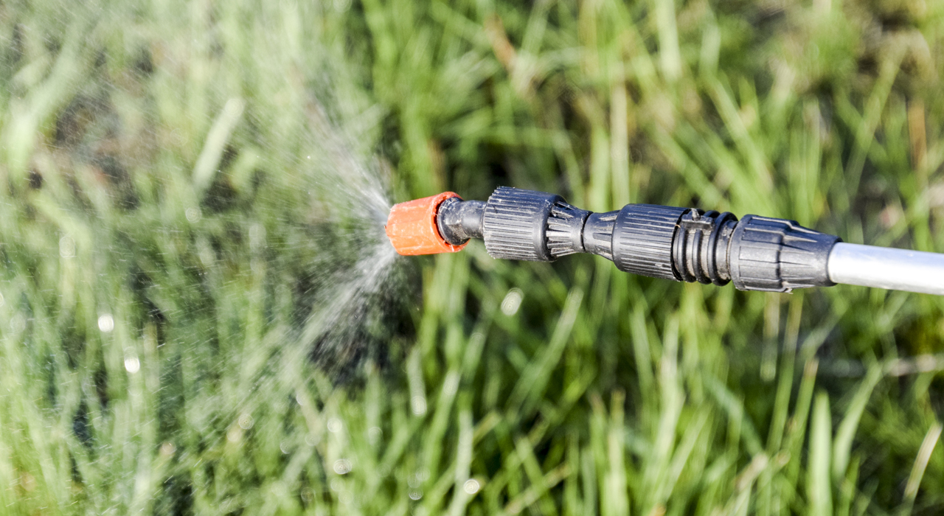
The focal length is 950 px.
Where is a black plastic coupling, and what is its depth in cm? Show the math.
Pixel: (647, 240)
Endpoints: (437, 215), (825, 260)
Size in the image = √((825 - 437)² + (260 - 215)²) = 391 px
Physical size ≈ 10.0 cm
Depth = focal length · physical size / size in the image = 950 · 10.0 / 391 = 24.3 cm
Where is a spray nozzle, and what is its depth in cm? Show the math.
Pixel: (420, 226)
Endpoints: (387, 233), (461, 200)
Size in the image = √((461 - 387)² + (233 - 200)²) = 81 px
Physical size ≈ 2.4 cm
Depth = focal length · physical size / size in the image = 950 · 2.4 / 81 = 28.1 cm
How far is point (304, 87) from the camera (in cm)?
41.5
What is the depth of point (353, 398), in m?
0.352
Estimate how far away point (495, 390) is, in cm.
35.9
